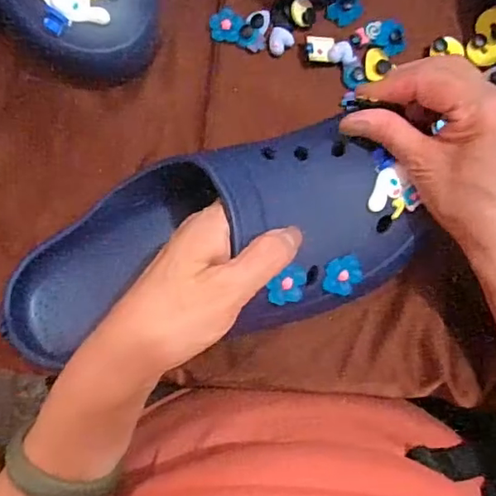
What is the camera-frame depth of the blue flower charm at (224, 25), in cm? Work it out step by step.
Opposite edges: (227, 6), (227, 43)
True size parallel to the image plane ≈ 2.7 cm
Size in the image = 43 - 6 = 37 px
Focal length ≈ 550 px
Distance = focal length × true size / size in the image = 550 × 2.7 / 37 = 40.1 cm
